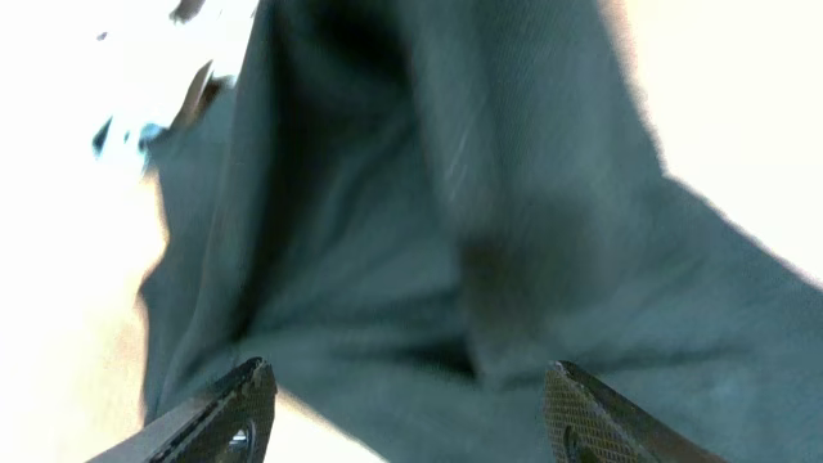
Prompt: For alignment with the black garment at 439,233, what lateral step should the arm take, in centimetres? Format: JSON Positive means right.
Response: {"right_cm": 1.8}

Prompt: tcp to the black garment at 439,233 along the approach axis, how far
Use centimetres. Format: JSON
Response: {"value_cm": 15.5}

